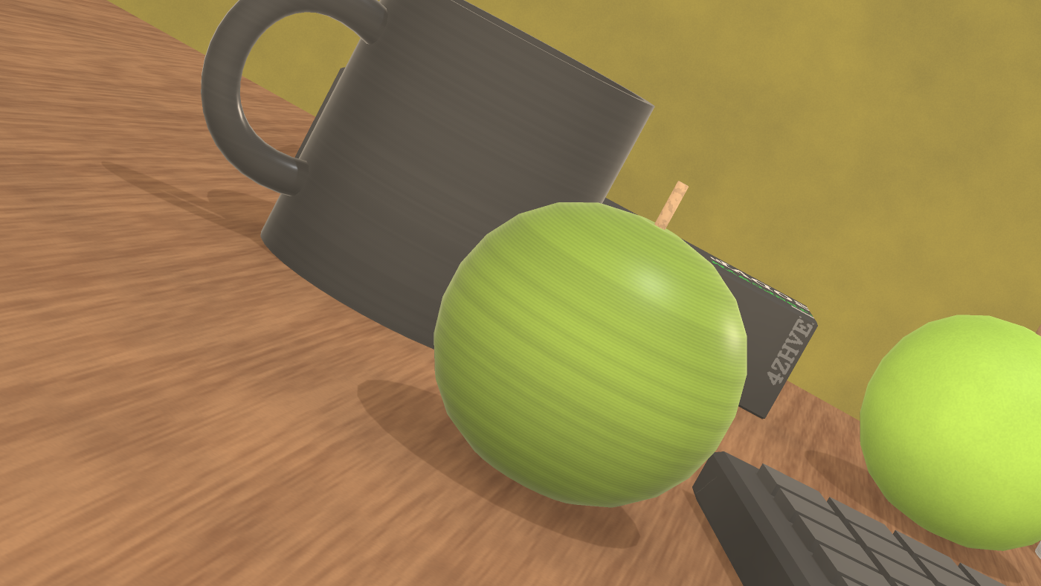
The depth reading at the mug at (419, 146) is 453 mm.
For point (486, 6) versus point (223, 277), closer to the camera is point (223, 277).
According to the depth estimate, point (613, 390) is 352 mm from the camera.
